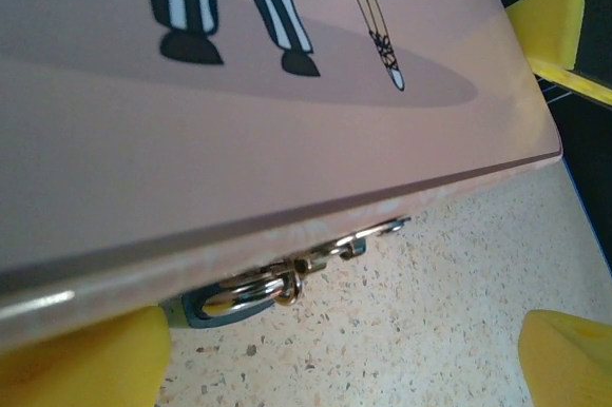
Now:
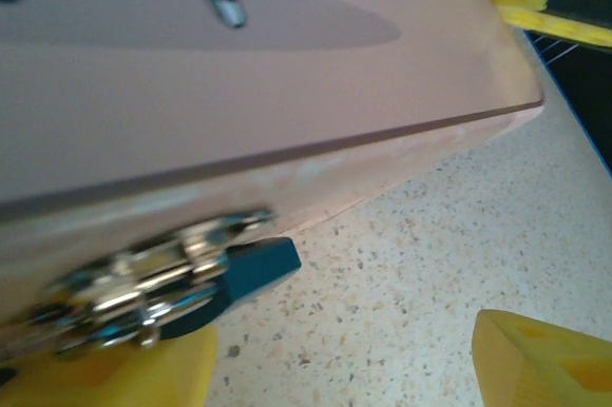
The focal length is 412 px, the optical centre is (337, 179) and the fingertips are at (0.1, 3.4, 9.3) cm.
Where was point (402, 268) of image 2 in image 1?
[400, 288]
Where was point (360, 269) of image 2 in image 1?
[364, 285]
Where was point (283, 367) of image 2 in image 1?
[291, 369]
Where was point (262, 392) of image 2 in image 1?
[272, 391]
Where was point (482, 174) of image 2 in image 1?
[476, 207]
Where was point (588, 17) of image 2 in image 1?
[607, 81]
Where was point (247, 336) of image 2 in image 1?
[263, 338]
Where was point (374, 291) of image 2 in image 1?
[374, 307]
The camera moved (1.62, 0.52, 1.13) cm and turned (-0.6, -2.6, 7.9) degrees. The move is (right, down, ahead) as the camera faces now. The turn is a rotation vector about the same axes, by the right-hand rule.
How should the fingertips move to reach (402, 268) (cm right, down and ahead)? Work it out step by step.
Match in image 1: (400, 288)
Lens distortion: small
With the camera's turn undone = (400, 288) rotated by (0.6, 2.6, -7.9) degrees = (433, 273)
Shift in x = 433 - 402 = 31 px
Pixels from centre = 433 - 337 = 96 px
Depth = (focal length * move right - pixels from centre * move ahead) / shift = (412 * 1.62 - 96 * 1.13) / 31 = (667.44 - 108.48) / 31 = 558.96 / 31 = 18.0 cm
Right of the camera = (x - centre x) * depth / focal length = (402 - 337) * 18.0 / 412 = 2.8 cm
Down from the camera = (y - centre y) * depth / focal length = (268 - 179) * 18.0 / 412 = 3.9 cm
From the fingertips = (right, down, depth) - fingertips = (2.8, 3.9, 18.0) - (0.1, 3.4, 9.3) = (2.7, 0.5, 8.7) cm
Between the fingers? no
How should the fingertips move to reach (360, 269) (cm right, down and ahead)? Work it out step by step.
Match in image 1: (364, 285)
Lens distortion: small
With the camera's turn undone = (364, 285) rotated by (0.6, 2.6, -7.9) degrees = (397, 275)
Shift in x = 397 - 360 = 37 px
Pixels from centre = 397 - 337 = 60 px
Depth = (focal length * move right - pixels from centre * move ahead) / shift = (412 * 1.62 - 60 * 1.13) / 37 = (667.44 - 67.8) / 37 = 599.64 / 37 = 16.2 cm
Right of the camera = (x - centre x) * depth / focal length = (360 - 337) * 16.2 / 412 = 0.9 cm
Down from the camera = (y - centre y) * depth / focal length = (269 - 179) * 16.2 / 412 = 3.5 cm
From the fingertips = (right, down, depth) - fingertips = (0.9, 3.5, 16.2) - (0.1, 3.4, 9.3) = (0.8, 0.1, 6.9) cm
Between the fingers? no
